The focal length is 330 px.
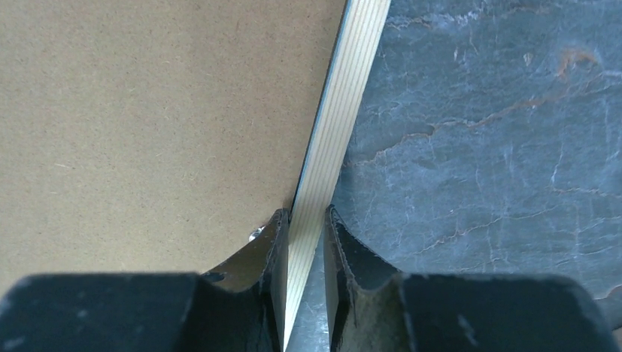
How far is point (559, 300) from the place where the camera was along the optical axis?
0.104 feet

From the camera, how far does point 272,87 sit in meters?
0.14

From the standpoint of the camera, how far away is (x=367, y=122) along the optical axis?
0.15m

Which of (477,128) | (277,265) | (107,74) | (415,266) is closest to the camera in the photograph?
(277,265)

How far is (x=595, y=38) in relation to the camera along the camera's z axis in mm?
144

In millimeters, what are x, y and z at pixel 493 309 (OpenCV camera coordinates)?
(18, 13, 31)

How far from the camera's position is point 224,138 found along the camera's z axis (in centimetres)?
14.3

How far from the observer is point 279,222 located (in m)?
0.12

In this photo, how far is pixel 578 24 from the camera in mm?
142

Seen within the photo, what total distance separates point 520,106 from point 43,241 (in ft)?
0.77

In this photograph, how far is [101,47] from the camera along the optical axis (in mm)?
131

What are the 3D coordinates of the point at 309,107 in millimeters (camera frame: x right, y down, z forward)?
(-1, -30, 141)

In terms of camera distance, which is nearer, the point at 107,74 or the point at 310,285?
the point at 107,74

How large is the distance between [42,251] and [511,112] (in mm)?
234

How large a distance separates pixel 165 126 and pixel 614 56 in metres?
0.20

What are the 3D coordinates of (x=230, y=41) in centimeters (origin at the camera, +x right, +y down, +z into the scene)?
(-3.3, -5.5, 13.2)

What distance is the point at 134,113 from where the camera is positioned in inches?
5.45

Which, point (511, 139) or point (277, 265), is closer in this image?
point (277, 265)

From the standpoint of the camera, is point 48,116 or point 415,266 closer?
point 48,116

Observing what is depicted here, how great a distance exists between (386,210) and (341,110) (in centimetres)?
5.8

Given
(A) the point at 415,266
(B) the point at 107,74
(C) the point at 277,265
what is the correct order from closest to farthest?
(C) the point at 277,265, (B) the point at 107,74, (A) the point at 415,266

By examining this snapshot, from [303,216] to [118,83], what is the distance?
0.10 meters

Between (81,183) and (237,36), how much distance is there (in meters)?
0.10
